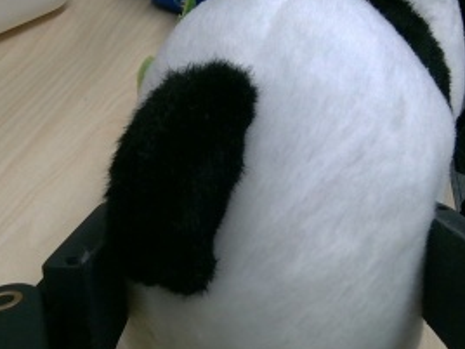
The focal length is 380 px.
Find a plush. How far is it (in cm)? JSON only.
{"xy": [278, 174], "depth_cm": 6.7}
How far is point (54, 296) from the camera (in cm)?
7.0
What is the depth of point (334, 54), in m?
0.07
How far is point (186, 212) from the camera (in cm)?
6.6
